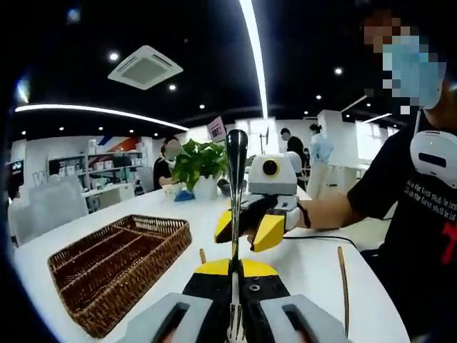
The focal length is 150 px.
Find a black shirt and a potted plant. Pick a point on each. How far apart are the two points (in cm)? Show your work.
Black shirt: at (161, 166), depth ~ 144.7 cm
Potted plant: at (202, 162), depth ~ 69.1 cm
Offset across the image ~ 65.1 cm
Depth offset = 144.7 - 69.1 = 75.6 cm
Total distance = sqrt(offset across the image**2 + depth offset**2) = sqrt(65.1**2 + 75.6**2) = 99.8 cm
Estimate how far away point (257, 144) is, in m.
4.989
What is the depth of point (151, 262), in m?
0.201
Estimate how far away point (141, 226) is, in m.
0.398
